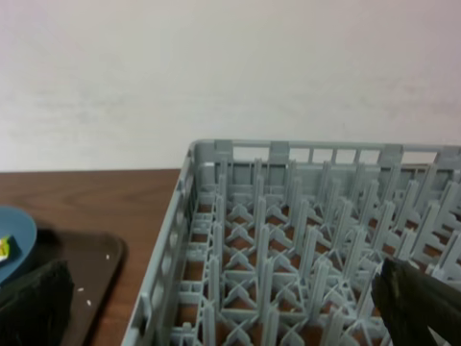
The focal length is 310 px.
* **the brown serving tray located at (x=92, y=251) horizontal side vs hand:** left
* **forward gap from the jaw tips along the gripper's axis to the brown serving tray located at (x=92, y=251):** 0.280 m
